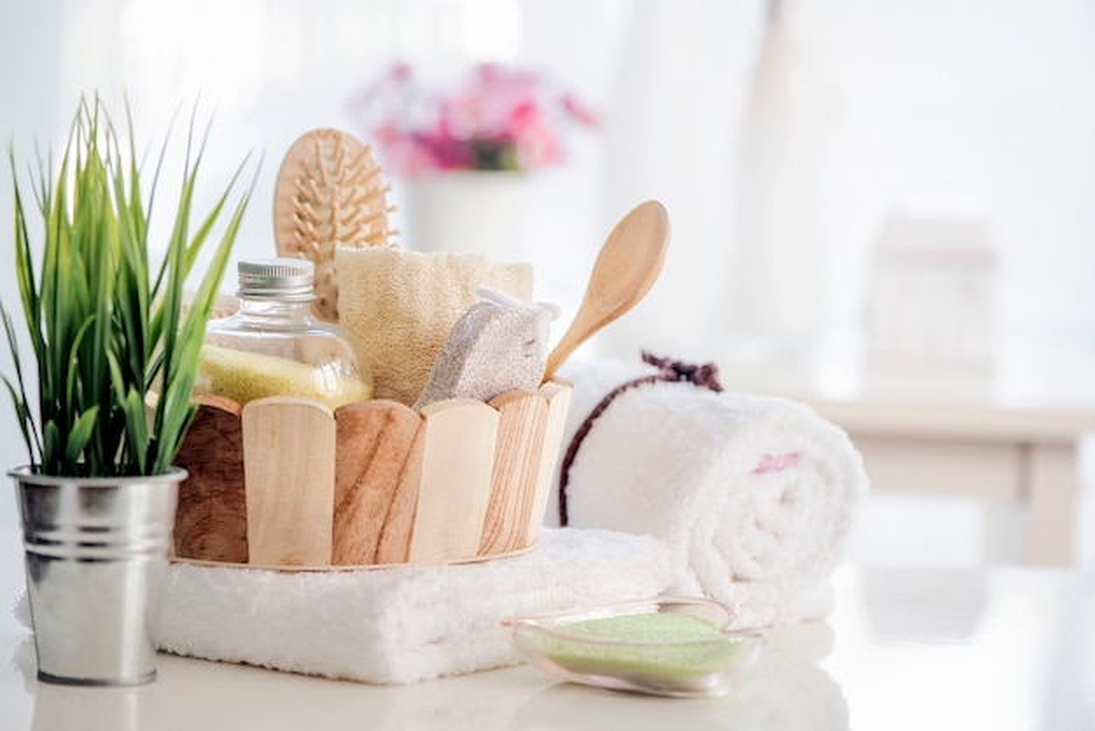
1. The metal bucket planter: more than 9 feet from the lens or not?
no
2. How far off is the wooden bucket from whoever took this picture? No need to be exact. Say it as you would aloud.
four feet
3. How far is the folded white towel @ x=397, y=609 from where the picture was taken? No need to be exact. Say it as you would aloud.
four feet
4. The beige loofah @ x=411, y=308 is how far from the camera? No need to be exact. Say it as you would aloud.
five feet
5. Estimate how far from the lens the rolled white towel @ x=716, y=487 is. No need to be exact. Say it as you would aloud.
five feet
6. Tell me the distance between the camera and the surface at x=306, y=478. No need to be exact. Say it as you would aloud.
four feet
7. The surface at x=513, y=515: more than 2 feet from the lens or not?
yes
8. How far away does the surface at x=56, y=446 sit from the point where this was shot? No need to be exact. Say it as you would aloud.
four feet
